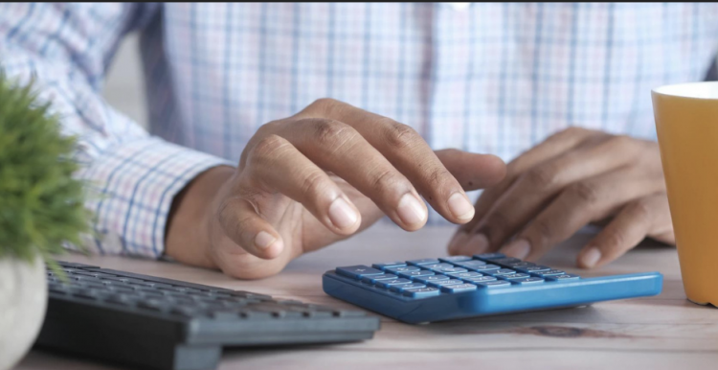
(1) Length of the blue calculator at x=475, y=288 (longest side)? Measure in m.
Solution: approx. 0.145 m
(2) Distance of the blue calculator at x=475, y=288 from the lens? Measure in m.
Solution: approx. 0.482 m
